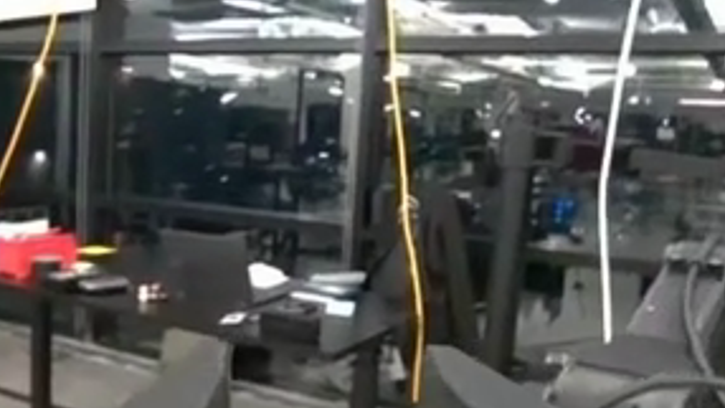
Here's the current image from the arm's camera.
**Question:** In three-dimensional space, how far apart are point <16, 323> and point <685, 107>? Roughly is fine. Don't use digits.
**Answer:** Three hundred seventy-one centimetres.

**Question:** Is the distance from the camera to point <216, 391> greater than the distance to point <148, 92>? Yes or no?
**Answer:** No.

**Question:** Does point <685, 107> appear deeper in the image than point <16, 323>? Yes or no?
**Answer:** No.

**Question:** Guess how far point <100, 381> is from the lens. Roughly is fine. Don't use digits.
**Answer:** Three hundred eighty-three centimetres.

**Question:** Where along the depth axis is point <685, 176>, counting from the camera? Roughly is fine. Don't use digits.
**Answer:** One hundred thirty centimetres.

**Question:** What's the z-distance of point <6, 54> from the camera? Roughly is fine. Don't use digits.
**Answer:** Four hundred sixty centimetres.

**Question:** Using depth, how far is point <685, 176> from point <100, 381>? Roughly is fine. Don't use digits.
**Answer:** Three hundred twenty-one centimetres.

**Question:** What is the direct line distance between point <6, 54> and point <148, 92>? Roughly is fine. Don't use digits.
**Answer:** One hundred six centimetres.

